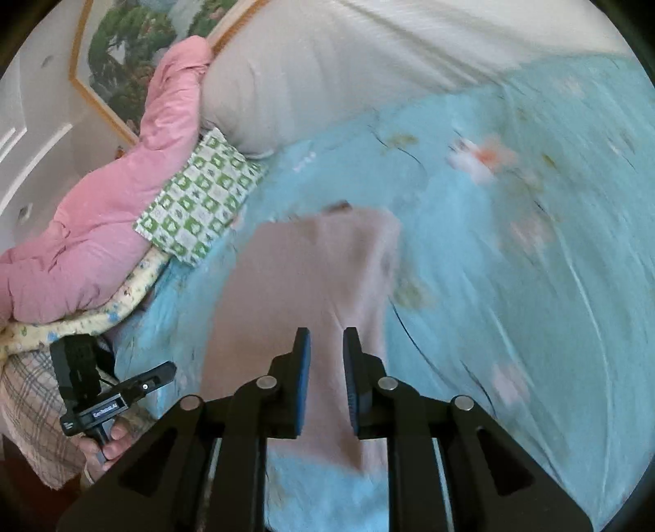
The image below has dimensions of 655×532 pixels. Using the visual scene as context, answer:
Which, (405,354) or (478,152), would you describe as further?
(478,152)

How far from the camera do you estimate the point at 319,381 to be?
0.18m

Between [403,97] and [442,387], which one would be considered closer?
[442,387]

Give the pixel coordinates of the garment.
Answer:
(303,279)

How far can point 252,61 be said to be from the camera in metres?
0.41

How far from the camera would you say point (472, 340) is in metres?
0.17

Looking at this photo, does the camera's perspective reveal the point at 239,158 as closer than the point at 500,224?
No

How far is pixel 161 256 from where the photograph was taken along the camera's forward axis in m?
0.59

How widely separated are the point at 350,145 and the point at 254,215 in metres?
0.26

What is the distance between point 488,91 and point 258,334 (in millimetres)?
513

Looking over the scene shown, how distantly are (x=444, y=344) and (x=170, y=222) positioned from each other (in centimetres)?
60.0

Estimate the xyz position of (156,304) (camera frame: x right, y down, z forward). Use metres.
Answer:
(-0.451, 0.087, 0.560)

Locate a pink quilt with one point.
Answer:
(103, 213)

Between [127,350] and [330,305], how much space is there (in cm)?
61.9

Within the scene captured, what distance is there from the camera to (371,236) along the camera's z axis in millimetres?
236

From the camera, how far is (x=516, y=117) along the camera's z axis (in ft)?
0.77

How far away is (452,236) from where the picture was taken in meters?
0.24

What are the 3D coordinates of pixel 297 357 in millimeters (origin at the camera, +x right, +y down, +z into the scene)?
(-11, 35, 97)

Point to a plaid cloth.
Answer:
(37, 402)

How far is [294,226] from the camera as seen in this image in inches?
12.56
